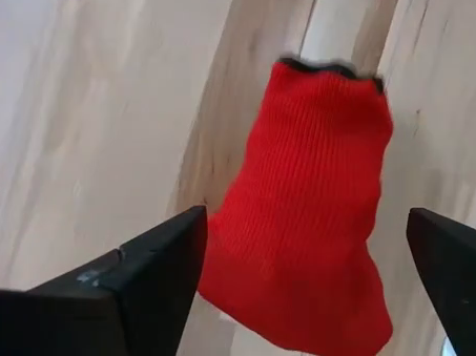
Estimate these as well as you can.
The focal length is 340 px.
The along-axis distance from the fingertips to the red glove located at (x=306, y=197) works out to 2.2 centimetres.
